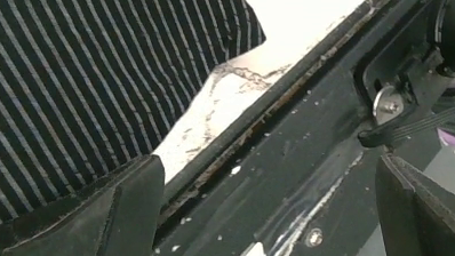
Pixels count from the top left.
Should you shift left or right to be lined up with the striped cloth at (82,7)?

left

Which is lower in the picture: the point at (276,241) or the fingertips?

the point at (276,241)

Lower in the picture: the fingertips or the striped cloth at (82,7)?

the fingertips

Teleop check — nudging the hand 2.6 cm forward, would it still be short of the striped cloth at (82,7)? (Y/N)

Y

